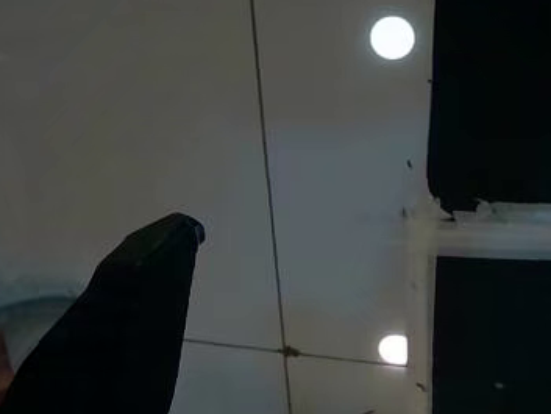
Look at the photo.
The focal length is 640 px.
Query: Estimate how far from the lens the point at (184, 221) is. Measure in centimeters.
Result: ~10.9 centimeters.
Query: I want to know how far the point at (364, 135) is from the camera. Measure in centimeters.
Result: ~66.0 centimeters.
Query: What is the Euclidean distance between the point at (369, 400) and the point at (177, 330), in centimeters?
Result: ~79.4 centimeters.
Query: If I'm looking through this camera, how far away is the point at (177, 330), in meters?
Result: ~0.101 meters.
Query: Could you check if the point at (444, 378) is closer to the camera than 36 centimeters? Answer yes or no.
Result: No.
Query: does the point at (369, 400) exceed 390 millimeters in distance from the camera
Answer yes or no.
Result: Yes.
